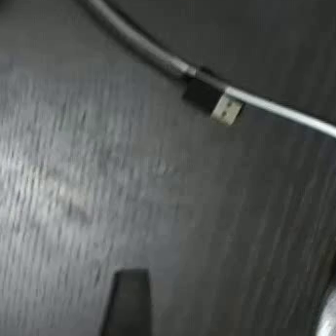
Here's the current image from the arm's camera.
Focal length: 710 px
Camera-to-surface at (210,233) range? Reply in plain English.
Roughly 40.7 centimeters.
Depth reading at the surface at (215,69)? Reply in plain English.
The surface at (215,69) sits about 37.7 centimeters away.
How far from the surface at (215,69) is the surface at (119,57)? Reply in plain English.
Around 5.1 centimeters, point to point.
Say whether the surface at (119,57) is located less than 30 centimeters from the camera that shot this. (Y/N)
N
What distance is the surface at (246,204) from the camera at? Reply in plain English.
39.7 centimeters or so.
what depth is the surface at (261,12) at
Reply in plain English.
Close to 36.3 centimeters.
